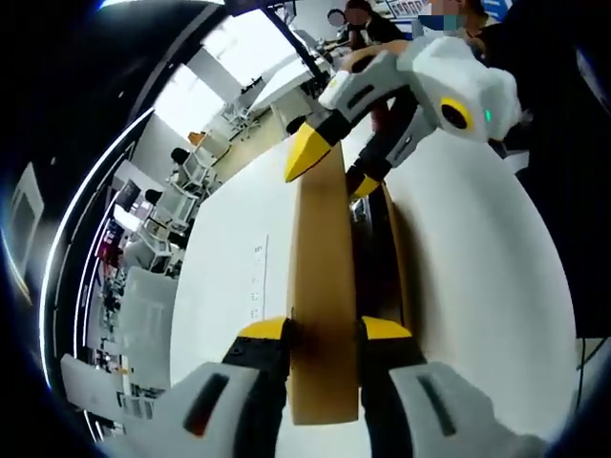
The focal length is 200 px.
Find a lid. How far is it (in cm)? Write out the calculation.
Location: (322, 286)
Opposite edges: (289, 285), (354, 285)
Size in the image = 354 - 289 = 65 px
True size ≈ 4.1 cm
Depth = focal length · true size / size in the image = 200 · 4.1 / 65 = 12.6 cm
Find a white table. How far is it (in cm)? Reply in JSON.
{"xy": [477, 286], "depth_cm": 21.2}
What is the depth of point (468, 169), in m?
0.29
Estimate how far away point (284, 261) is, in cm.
43.4
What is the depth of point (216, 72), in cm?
286.9
